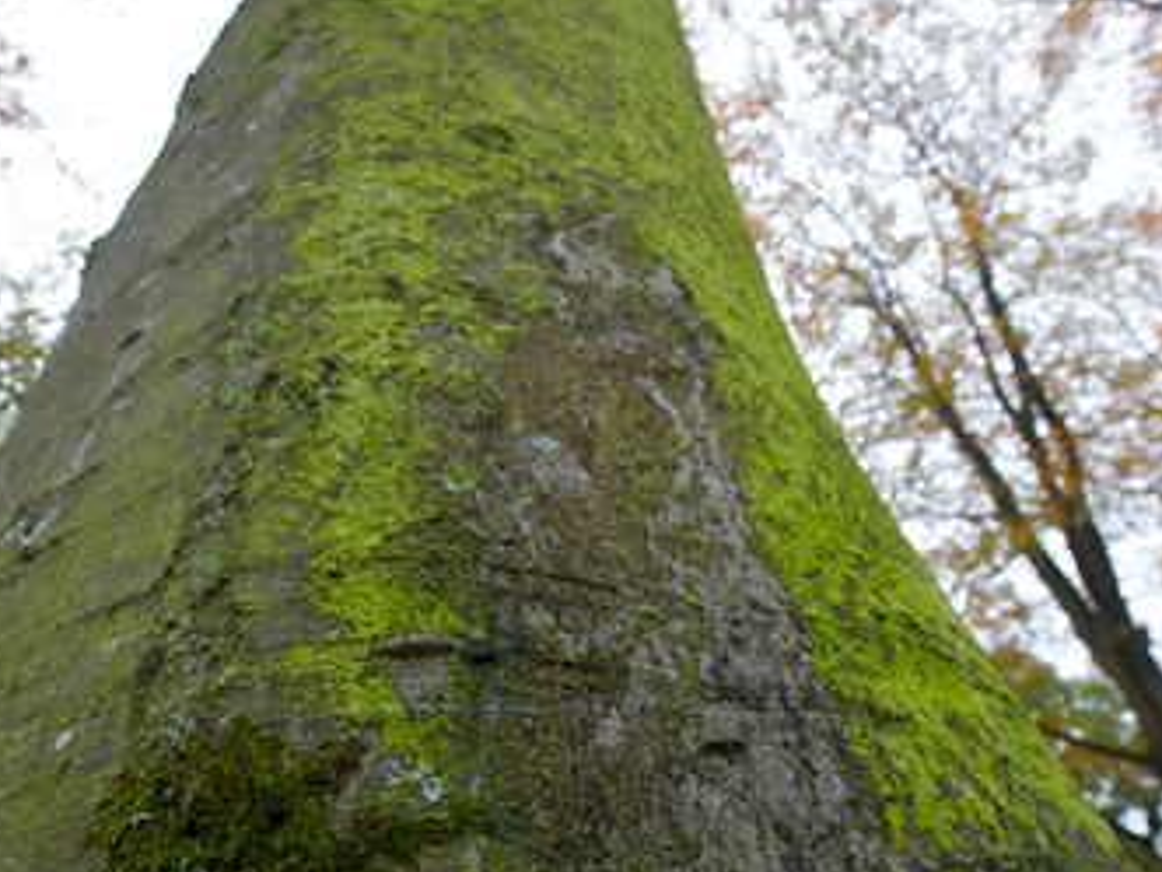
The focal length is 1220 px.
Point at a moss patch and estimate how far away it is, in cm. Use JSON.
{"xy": [264, 866], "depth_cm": 33.2}
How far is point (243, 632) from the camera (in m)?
0.383
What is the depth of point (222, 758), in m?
0.352
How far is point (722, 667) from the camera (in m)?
0.412
